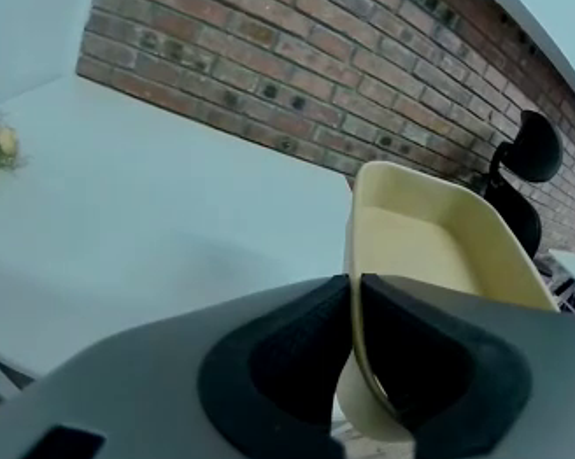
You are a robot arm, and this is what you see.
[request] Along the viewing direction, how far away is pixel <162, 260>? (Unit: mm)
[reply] 346 mm.
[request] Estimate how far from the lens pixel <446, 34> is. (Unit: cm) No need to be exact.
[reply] 50 cm.
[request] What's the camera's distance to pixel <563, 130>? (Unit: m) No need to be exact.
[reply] 0.71 m.
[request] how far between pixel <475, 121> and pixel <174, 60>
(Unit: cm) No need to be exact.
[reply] 93 cm.
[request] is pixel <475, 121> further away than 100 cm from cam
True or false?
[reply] False.
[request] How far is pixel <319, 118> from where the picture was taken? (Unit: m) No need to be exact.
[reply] 0.66 m.
